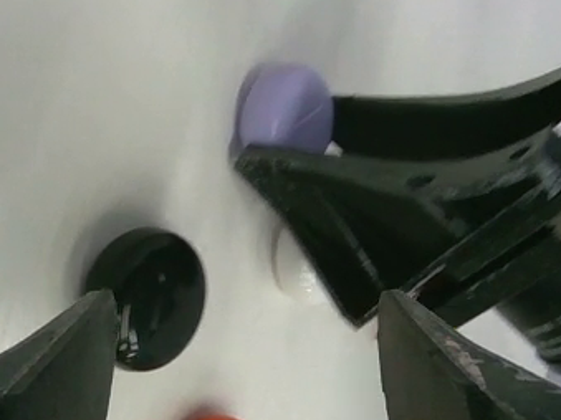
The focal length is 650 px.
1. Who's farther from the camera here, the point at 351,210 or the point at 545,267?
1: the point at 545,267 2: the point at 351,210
2
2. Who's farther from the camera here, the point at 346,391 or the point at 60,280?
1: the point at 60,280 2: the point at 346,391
2
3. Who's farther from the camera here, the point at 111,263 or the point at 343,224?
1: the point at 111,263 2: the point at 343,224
2
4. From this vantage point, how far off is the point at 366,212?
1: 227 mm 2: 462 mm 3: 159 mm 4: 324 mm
1
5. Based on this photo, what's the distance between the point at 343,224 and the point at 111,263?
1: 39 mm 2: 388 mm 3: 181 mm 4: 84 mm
4
